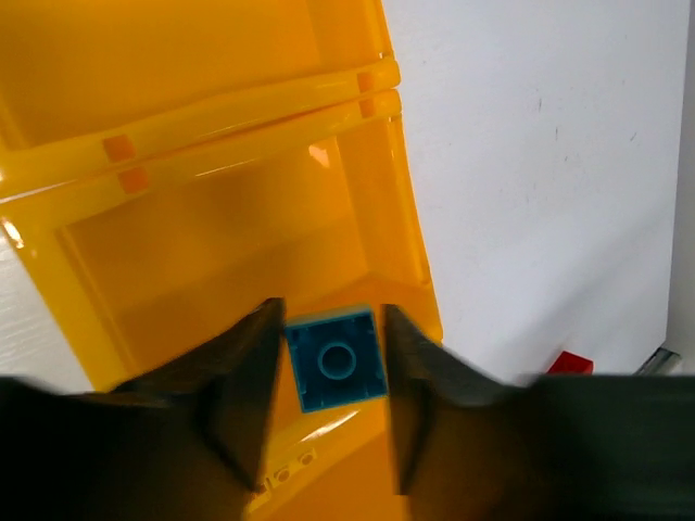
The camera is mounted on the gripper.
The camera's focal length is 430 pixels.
How far away from the viewer does pixel 532,155 sit?

36 cm

Give me the depth of pixel 214,262.

22 cm

Give me the direct distance from pixel 8,231 to pixel 137,115.

9 cm

If I'm looking through this camera, how far away is pixel 137,115?

19 cm

pixel 175,139 vs pixel 146,107, which is further away

pixel 146,107

